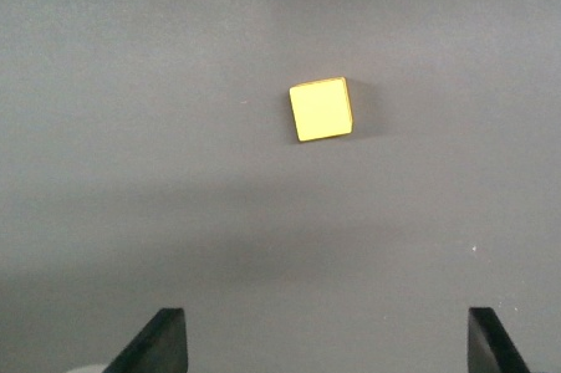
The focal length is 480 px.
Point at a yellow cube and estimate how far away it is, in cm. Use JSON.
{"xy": [322, 108], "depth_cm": 44.1}
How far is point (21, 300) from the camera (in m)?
0.54
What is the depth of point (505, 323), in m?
0.53
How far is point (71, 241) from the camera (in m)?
0.52
